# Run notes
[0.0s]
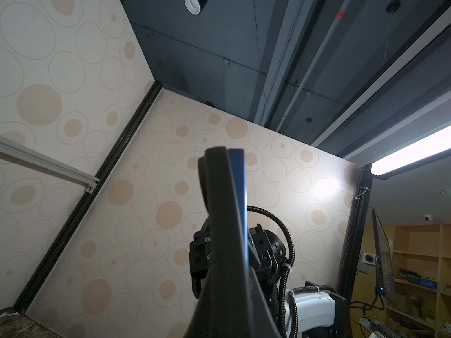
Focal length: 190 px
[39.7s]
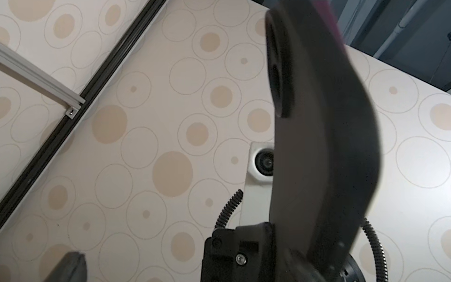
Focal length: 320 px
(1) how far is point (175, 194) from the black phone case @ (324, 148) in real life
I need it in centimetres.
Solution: about 73.3 cm
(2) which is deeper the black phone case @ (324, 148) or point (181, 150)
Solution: point (181, 150)
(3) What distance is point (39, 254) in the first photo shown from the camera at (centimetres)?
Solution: about 66.7 cm
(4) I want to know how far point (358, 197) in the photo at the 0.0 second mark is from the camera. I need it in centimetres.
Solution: about 75.9 cm
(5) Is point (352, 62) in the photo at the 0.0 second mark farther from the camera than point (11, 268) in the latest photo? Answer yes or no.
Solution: yes
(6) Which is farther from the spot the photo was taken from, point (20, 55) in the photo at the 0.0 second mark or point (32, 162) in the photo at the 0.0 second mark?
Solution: point (32, 162) in the photo at the 0.0 second mark
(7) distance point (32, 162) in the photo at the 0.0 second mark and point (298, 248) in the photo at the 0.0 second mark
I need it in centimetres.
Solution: about 87.8 cm
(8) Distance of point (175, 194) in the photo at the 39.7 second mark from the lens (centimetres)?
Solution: about 79.3 cm
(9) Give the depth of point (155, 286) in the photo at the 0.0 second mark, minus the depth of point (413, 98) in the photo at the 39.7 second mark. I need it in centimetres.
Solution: -10.9 cm
